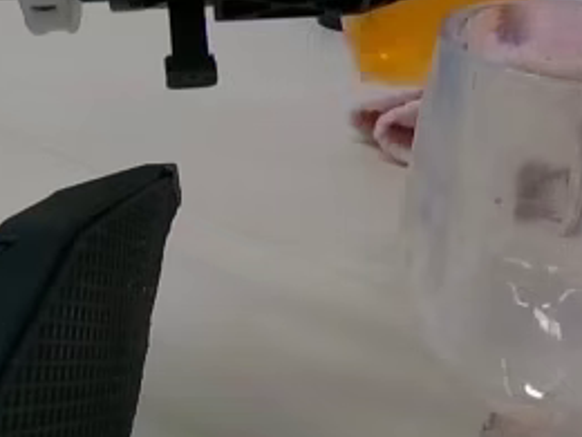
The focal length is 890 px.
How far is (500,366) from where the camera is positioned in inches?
7.80

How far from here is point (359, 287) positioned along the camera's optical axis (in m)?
0.394

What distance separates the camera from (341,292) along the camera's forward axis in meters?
0.391

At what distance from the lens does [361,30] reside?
252mm

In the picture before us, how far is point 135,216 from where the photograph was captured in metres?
0.092

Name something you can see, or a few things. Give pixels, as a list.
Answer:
- wine glass (556,207)

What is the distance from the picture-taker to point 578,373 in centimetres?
19.5

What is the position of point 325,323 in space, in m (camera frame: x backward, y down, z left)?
(-0.371, 0.042, -0.015)

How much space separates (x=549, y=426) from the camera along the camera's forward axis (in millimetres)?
214

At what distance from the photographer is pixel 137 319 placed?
93mm
